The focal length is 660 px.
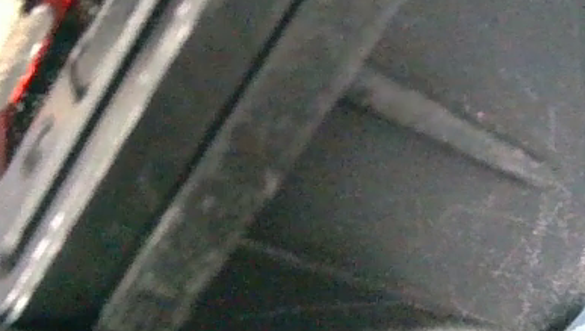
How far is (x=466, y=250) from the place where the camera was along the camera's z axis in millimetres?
77

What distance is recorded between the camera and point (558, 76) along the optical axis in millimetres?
71

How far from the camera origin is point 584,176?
8.0 centimetres

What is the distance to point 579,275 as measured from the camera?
9.2cm

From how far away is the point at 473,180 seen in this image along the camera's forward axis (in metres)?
0.072

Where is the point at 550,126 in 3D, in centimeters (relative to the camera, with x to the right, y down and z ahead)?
(2.8, -0.4, 7.3)

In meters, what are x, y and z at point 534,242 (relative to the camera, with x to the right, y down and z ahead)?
(0.029, 0.009, 0.082)

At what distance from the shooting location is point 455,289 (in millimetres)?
80

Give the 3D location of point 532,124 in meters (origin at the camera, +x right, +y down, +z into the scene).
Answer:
(0.026, -0.004, 0.072)

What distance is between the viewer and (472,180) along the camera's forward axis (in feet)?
0.235

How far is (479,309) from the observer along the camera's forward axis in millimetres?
84

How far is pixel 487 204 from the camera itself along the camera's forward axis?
0.075 m
